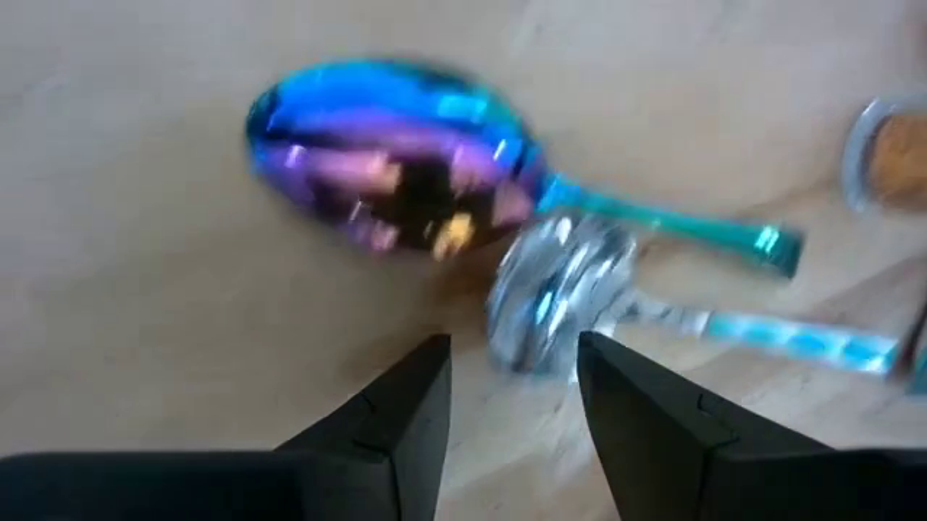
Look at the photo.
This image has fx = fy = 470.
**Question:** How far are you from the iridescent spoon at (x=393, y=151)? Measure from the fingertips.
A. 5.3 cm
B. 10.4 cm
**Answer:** A

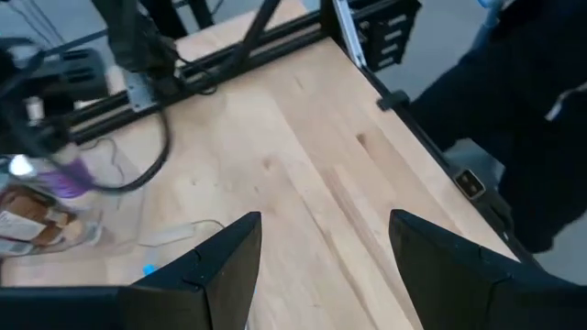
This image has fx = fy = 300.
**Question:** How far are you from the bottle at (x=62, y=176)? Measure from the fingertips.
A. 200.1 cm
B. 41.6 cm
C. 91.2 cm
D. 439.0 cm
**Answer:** B

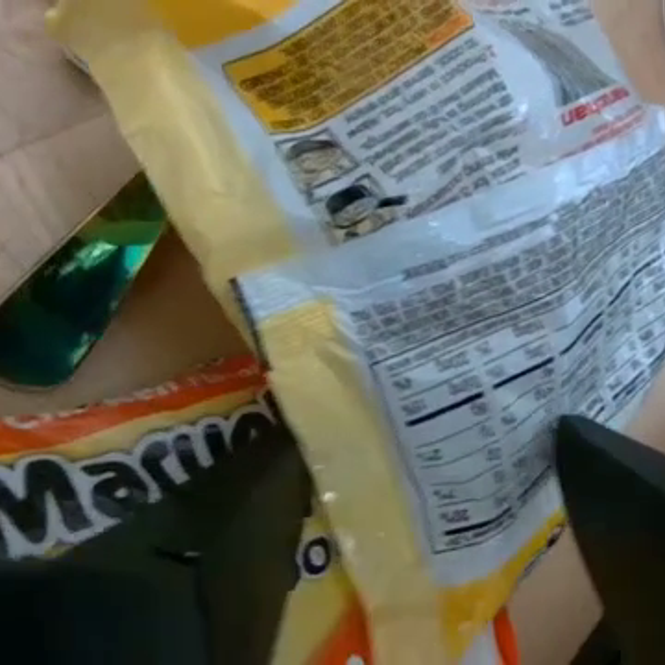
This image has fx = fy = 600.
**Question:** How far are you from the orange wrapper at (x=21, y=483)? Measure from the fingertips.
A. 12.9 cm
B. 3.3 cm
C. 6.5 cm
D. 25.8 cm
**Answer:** C

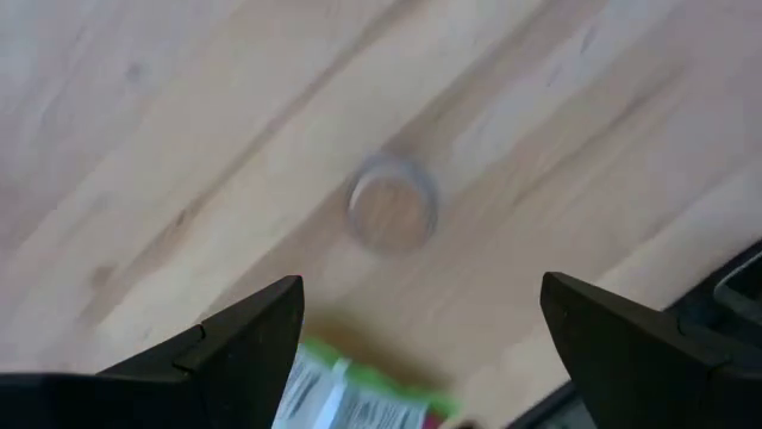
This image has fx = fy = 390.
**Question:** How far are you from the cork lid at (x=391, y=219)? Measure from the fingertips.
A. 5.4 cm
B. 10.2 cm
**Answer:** B

